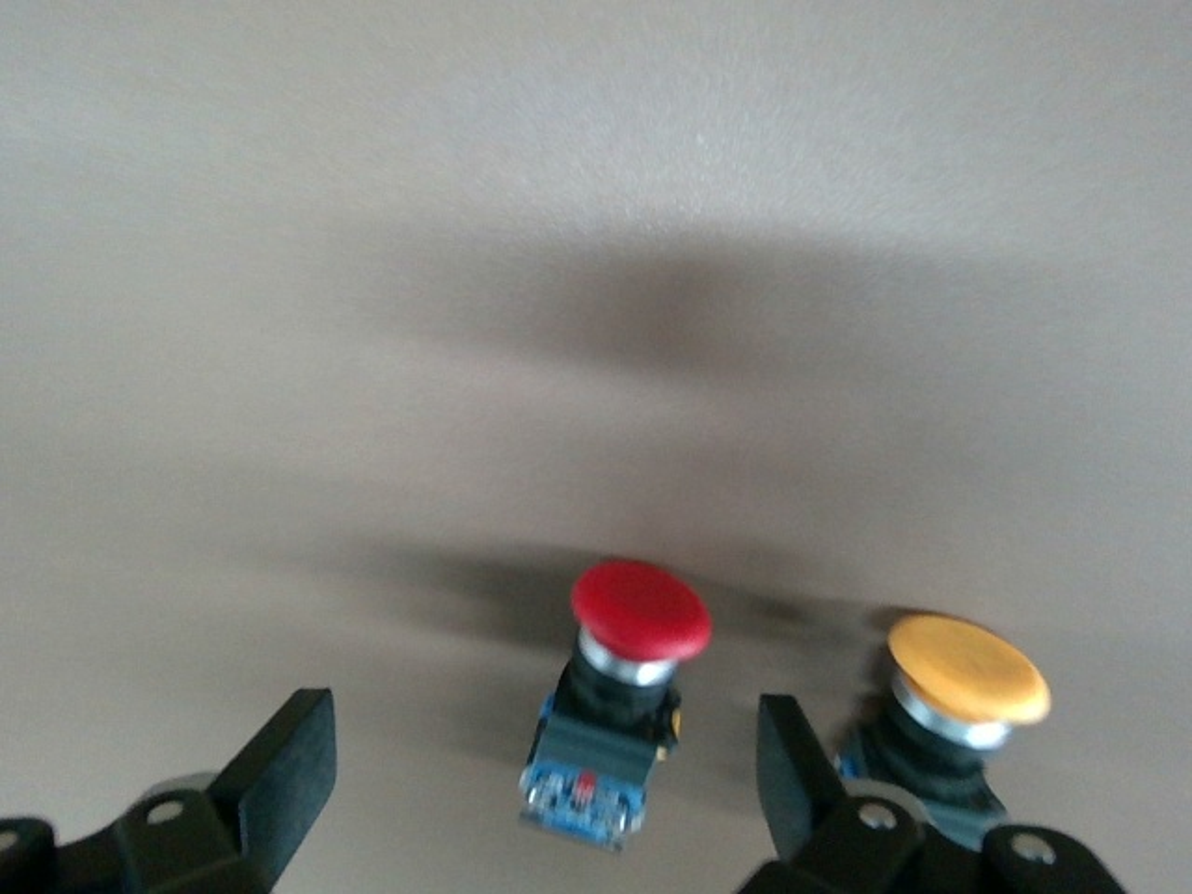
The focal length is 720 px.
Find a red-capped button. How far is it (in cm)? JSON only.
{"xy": [636, 606], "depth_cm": 19.0}
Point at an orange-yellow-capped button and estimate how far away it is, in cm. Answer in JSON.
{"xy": [961, 669], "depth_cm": 18.4}
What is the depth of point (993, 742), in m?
0.182
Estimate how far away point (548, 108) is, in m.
0.179
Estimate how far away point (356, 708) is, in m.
0.240
